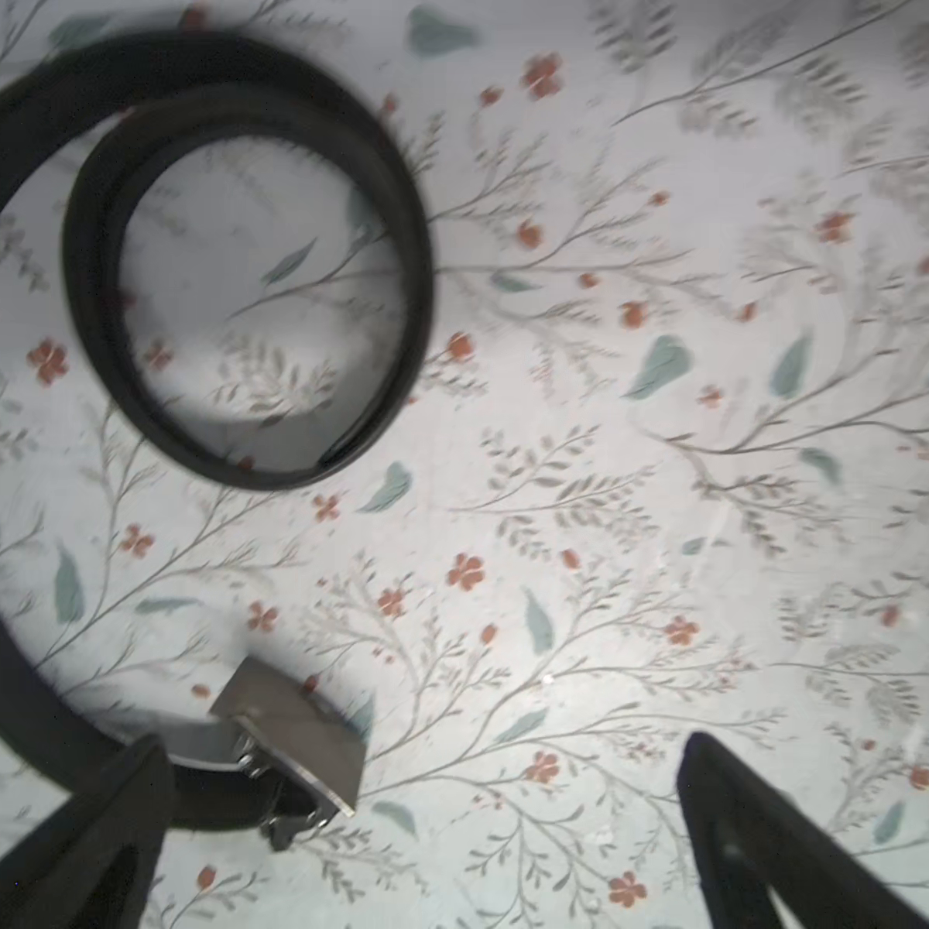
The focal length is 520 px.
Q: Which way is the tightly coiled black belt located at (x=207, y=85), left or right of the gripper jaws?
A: Relative to the end effector, the tightly coiled black belt located at (x=207, y=85) falls on the left.
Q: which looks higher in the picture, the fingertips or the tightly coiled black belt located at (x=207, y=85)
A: In the picture, the tightly coiled black belt located at (x=207, y=85) appears higher than the fingertips.
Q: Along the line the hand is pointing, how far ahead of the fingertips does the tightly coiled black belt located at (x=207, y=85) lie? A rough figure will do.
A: In the gripper's forward direction, the gap from the tips to the tightly coiled black belt located at (x=207, y=85) measures 17 centimeters.
